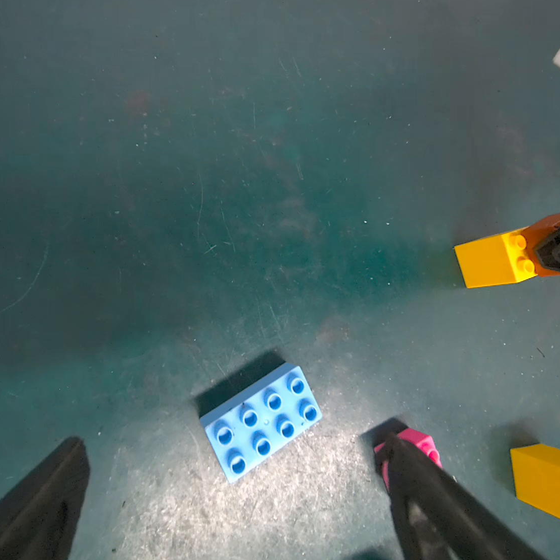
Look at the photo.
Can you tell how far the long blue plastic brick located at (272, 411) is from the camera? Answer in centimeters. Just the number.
18.5
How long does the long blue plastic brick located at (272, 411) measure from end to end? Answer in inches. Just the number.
2.4
